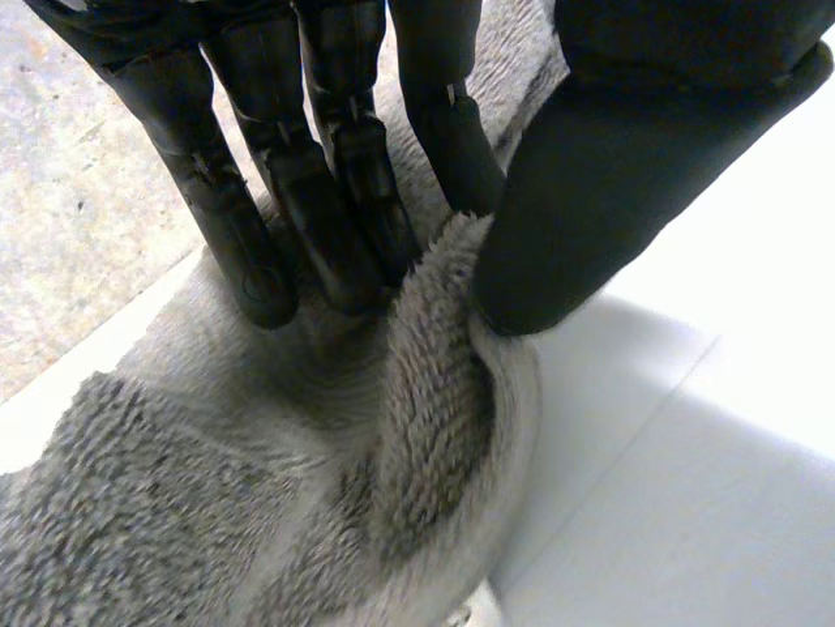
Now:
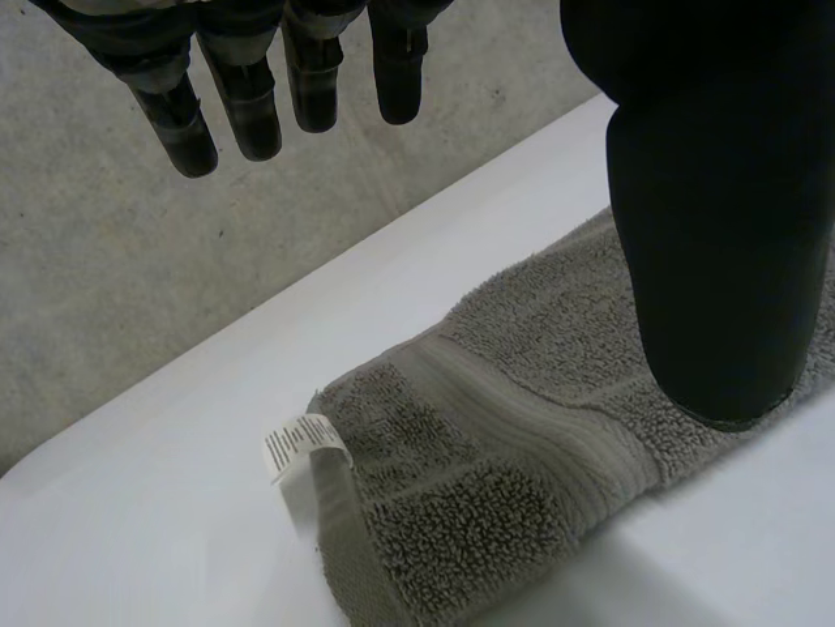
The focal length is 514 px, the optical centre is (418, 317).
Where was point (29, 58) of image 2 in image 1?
out of view
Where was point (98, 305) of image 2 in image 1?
out of view
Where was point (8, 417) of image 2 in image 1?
out of view
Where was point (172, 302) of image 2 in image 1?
[33, 297]
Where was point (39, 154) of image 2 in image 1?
out of view
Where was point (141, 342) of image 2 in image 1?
[0, 353]
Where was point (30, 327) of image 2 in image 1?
out of view
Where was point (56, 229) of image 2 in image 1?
out of view
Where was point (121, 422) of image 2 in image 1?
out of view
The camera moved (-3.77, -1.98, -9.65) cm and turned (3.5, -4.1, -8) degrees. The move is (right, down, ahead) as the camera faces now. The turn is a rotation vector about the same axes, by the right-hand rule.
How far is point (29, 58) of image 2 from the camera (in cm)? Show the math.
In image 1: out of view, so can't triangulate
Depth by eye ≈ 51.1 cm
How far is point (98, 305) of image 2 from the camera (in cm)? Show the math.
In image 1: out of view, so can't triangulate
Depth by eye ≈ 58.7 cm
